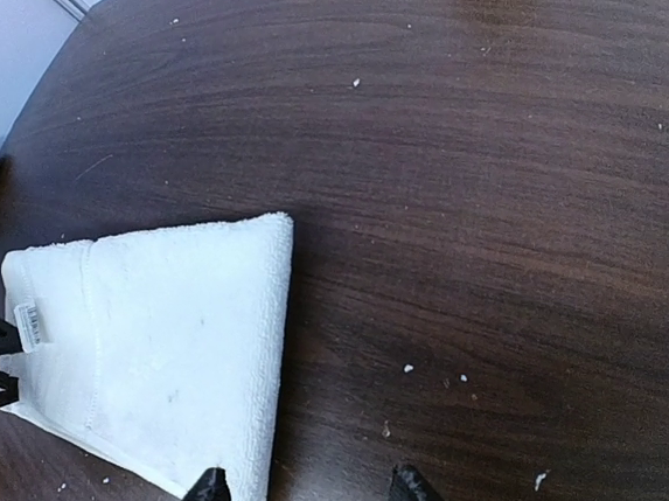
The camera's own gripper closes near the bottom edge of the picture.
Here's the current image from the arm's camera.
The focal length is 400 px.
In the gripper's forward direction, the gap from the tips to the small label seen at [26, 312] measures 117 mm.
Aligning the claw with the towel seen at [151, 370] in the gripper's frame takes 75 mm left and 27 mm down.
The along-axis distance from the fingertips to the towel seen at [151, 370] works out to 81 mm.
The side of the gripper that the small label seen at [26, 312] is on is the left.
